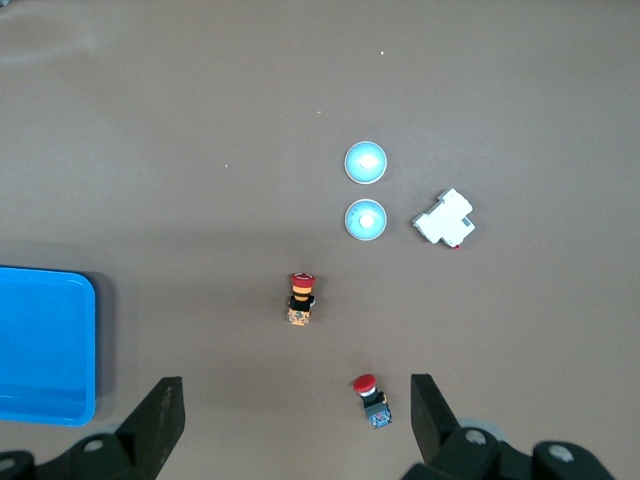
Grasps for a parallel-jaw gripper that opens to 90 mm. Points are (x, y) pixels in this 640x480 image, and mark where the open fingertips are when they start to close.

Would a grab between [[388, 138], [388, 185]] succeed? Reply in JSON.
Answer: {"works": false, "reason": "slips"}

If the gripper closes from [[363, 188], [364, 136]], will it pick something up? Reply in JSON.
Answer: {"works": true}

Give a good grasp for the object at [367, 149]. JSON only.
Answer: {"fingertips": [[340, 151], [389, 174]]}

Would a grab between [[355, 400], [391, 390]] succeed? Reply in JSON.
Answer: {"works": true}

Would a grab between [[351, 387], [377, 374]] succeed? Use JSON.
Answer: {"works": true}

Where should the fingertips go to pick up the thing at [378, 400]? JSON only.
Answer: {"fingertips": [[358, 405], [390, 391]]}

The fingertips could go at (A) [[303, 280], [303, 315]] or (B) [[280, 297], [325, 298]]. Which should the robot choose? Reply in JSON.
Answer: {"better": "B", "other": "too_narrow"}

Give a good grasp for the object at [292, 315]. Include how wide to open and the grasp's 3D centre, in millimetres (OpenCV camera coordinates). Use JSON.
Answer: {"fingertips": [[285, 295], [321, 300]], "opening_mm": 58, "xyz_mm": [-30, 90, 618]}

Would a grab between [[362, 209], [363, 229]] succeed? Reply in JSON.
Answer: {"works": false, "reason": "too_narrow"}

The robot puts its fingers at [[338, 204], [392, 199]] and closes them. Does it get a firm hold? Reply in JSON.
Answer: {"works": false, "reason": "slips"}

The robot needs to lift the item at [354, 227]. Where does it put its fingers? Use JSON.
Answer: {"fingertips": [[340, 219], [391, 219]]}

